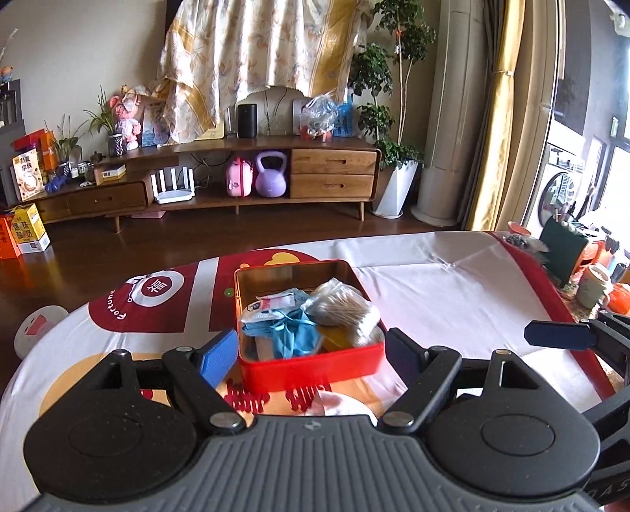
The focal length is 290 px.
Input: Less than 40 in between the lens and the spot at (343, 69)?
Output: No
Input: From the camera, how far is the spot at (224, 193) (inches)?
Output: About 66.4 in
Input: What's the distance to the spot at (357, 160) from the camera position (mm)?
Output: About 1589 mm
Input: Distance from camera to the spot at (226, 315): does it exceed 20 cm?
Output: Yes
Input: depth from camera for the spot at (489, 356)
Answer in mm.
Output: About 378 mm
